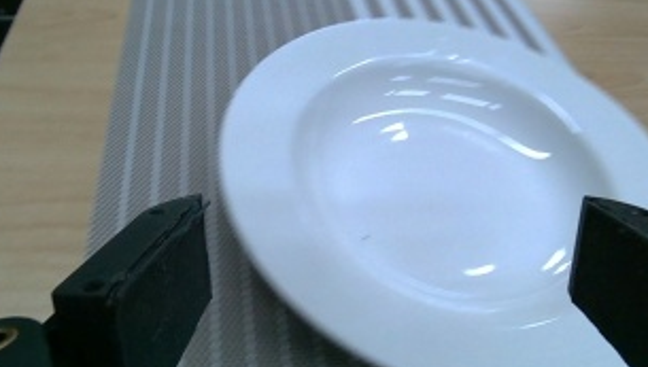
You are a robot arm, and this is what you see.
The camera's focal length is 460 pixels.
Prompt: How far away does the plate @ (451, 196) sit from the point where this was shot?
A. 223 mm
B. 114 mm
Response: A

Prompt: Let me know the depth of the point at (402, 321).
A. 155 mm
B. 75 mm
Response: A

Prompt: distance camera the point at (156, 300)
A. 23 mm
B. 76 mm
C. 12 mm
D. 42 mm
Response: B

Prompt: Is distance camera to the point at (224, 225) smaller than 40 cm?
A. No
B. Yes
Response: B

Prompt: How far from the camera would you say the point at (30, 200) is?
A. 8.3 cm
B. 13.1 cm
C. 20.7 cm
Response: C

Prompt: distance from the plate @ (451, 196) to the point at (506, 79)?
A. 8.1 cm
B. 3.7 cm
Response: A

